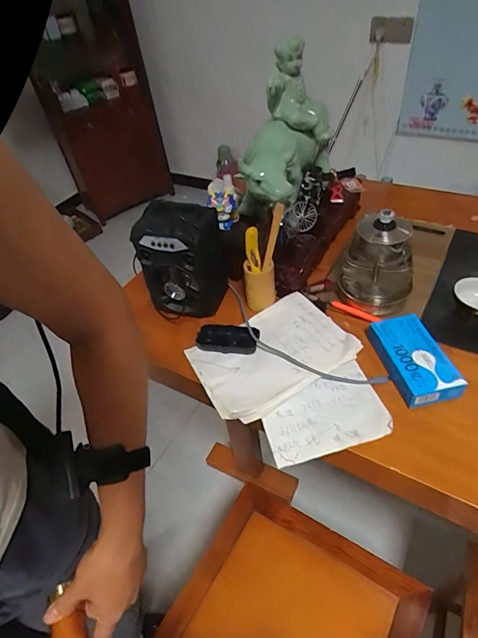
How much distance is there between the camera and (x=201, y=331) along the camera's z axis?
28.93 inches

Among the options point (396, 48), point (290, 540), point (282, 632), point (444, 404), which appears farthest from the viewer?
point (396, 48)

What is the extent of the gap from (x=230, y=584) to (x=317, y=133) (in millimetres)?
876

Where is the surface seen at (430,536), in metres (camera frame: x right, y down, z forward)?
(0.557, 0.633, 1.154)

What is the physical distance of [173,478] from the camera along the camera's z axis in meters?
1.254

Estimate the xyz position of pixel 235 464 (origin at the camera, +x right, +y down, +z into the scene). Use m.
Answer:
(-0.013, 0.472, 1.288)

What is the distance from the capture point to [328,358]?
2.187 ft

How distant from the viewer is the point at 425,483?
1.763 ft

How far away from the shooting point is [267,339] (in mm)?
713

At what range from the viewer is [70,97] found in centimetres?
198.3

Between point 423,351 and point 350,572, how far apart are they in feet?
1.430

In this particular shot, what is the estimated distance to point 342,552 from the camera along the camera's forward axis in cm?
75.2

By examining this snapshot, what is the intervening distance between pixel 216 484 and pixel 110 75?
1.963 meters

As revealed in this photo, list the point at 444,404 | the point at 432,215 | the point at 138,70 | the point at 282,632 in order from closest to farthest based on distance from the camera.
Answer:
the point at 444,404 → the point at 282,632 → the point at 432,215 → the point at 138,70

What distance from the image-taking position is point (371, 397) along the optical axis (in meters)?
0.629

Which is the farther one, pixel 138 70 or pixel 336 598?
pixel 138 70

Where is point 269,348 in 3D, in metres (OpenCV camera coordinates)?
(0.053, 0.050, 0.682)

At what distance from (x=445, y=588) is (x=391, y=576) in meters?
0.434

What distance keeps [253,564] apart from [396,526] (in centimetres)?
63.1

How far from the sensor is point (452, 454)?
0.559 m

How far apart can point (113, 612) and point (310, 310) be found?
53.3cm

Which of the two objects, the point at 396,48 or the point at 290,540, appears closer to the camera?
the point at 290,540

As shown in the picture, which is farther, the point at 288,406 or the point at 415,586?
the point at 415,586
